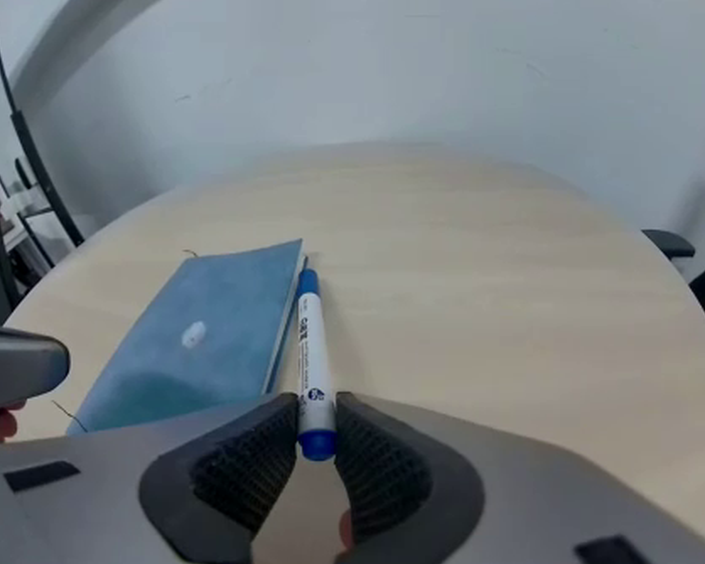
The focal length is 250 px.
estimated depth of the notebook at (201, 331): 17.5 cm
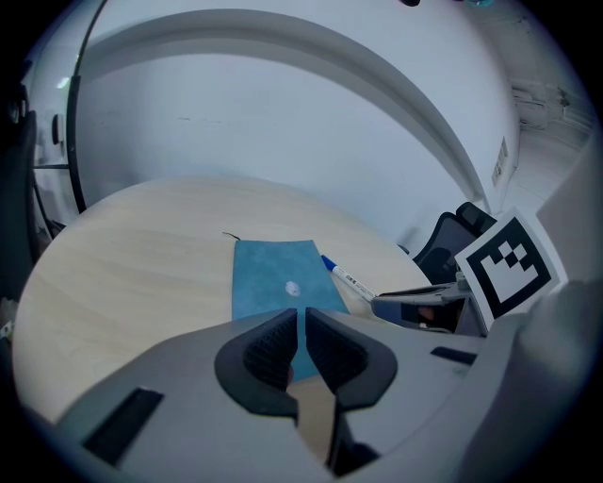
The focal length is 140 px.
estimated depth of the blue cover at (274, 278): 20.2 cm
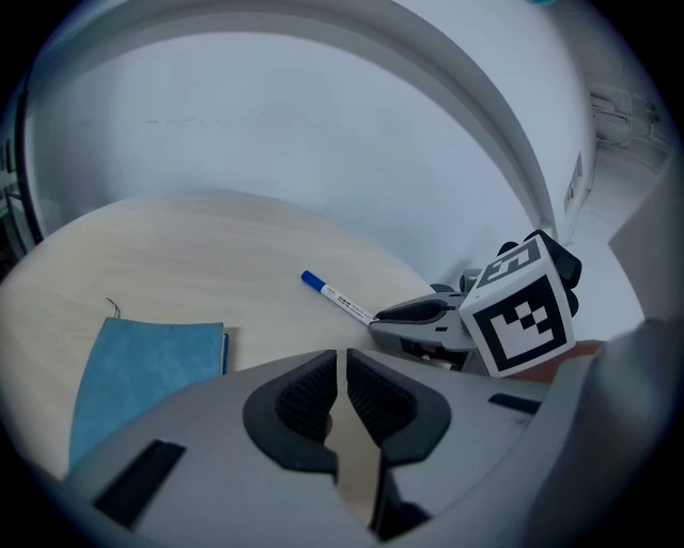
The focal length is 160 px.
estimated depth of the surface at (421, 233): 76.8 cm
